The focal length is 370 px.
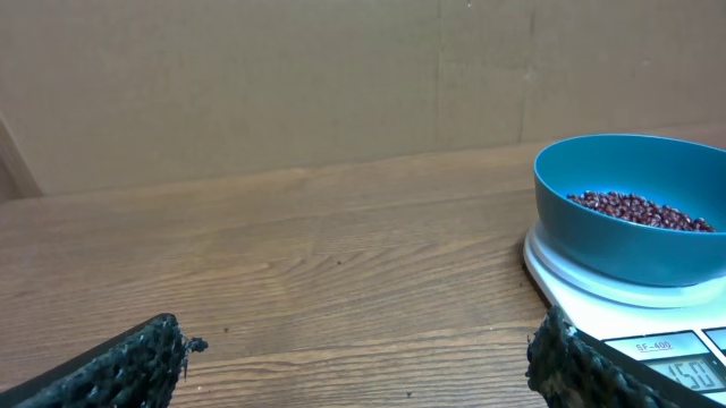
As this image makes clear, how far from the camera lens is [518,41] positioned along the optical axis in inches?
21.77

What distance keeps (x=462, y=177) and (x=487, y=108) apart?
14.8 centimetres

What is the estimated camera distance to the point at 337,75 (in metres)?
0.55

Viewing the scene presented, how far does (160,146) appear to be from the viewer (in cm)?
58.0

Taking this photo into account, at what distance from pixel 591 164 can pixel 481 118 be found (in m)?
0.26

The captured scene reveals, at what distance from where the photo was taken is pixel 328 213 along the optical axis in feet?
1.55

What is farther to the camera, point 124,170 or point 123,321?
point 124,170

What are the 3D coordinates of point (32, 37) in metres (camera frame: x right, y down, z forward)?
(-0.451, -0.228, 0.497)

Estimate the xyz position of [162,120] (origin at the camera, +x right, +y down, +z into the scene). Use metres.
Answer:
(-0.309, -0.130, 0.562)

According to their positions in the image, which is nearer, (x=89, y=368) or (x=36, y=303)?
(x=89, y=368)

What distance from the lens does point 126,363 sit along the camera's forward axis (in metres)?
0.08

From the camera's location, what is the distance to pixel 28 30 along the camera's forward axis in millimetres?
492

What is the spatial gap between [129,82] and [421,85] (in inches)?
17.01

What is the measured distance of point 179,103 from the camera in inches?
21.74

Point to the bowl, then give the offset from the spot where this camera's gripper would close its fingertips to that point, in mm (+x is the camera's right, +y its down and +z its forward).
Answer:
(614, 249), offset (175, -3, 160)

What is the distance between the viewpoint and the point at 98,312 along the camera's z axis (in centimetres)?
35.2

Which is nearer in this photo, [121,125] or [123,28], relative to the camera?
[123,28]
